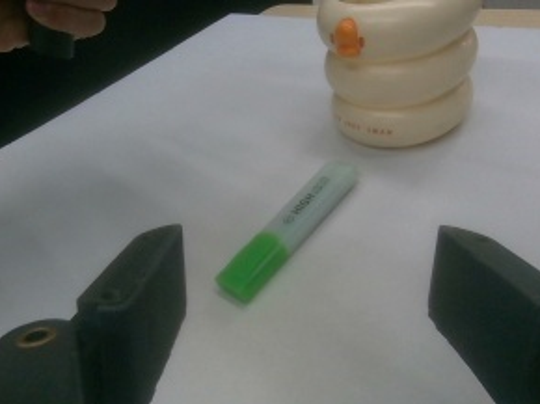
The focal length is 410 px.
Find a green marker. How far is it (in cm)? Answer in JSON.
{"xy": [259, 259], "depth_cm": 22.9}
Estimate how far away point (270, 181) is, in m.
0.300
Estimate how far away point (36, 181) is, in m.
0.385
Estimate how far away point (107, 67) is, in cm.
57.4
